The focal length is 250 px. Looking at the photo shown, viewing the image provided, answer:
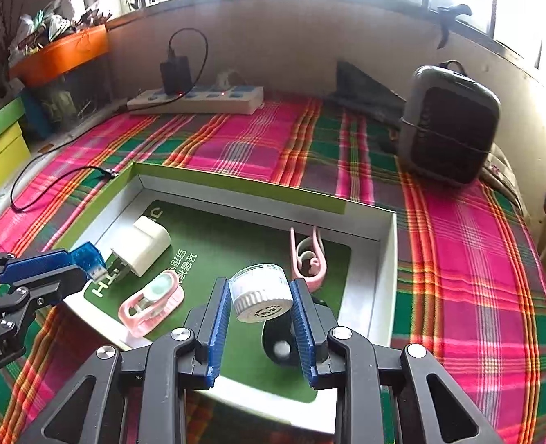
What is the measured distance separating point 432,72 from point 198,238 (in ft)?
0.942

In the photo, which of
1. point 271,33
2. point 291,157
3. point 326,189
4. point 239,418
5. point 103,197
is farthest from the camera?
point 271,33

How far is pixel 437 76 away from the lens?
18.8 centimetres

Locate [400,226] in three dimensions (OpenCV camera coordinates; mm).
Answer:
(120, 4, 215)

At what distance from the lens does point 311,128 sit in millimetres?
339

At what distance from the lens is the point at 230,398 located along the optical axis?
0.394ft

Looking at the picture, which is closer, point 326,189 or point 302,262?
point 302,262

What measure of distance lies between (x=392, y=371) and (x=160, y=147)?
0.341 metres

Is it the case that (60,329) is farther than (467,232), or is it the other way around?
(467,232)

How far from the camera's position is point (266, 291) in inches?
4.15

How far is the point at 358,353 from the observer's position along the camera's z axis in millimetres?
68

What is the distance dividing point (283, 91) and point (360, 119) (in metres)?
0.159

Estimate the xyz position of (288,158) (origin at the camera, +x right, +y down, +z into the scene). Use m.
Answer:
(0.019, -0.072, 0.280)

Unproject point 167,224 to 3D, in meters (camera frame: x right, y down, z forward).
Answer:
(-0.093, 0.002, 0.209)

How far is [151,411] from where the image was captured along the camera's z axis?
4.4 cm

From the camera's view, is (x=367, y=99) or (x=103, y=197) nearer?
(x=103, y=197)

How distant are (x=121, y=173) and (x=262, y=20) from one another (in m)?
0.360

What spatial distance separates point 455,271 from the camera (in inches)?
7.04

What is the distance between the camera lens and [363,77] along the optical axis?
0.345m

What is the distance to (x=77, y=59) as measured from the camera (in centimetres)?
32.4

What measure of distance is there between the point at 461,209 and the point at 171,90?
1.584 feet

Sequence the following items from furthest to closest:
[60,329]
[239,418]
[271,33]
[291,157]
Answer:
[271,33] > [291,157] > [60,329] > [239,418]

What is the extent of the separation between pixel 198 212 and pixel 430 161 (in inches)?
10.13
